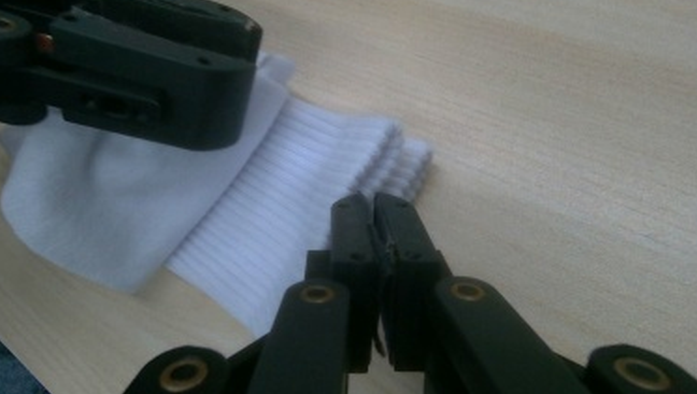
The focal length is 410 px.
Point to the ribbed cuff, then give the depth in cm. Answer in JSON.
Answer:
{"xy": [311, 191], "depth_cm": 11.1}

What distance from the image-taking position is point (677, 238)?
0.363 ft

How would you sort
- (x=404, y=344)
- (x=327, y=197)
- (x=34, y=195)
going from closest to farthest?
1. (x=404, y=344)
2. (x=327, y=197)
3. (x=34, y=195)

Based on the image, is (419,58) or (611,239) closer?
(611,239)

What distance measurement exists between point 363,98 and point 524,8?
59mm

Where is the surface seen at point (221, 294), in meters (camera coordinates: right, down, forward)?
(-0.040, 0.031, 0.126)

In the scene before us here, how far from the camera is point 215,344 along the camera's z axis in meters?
0.14

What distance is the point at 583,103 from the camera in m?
0.12

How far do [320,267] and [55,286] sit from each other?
0.15m

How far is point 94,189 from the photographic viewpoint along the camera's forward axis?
14.1 cm

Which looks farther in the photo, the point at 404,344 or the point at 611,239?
the point at 611,239

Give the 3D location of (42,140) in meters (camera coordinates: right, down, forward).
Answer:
(-0.109, -0.020, 0.139)

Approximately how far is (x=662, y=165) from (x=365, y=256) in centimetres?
9.5

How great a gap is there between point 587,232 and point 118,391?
167 mm

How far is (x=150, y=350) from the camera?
14.5 centimetres

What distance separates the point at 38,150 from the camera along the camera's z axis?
0.14m

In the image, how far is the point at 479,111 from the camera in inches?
5.16

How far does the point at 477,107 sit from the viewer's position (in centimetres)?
13.1
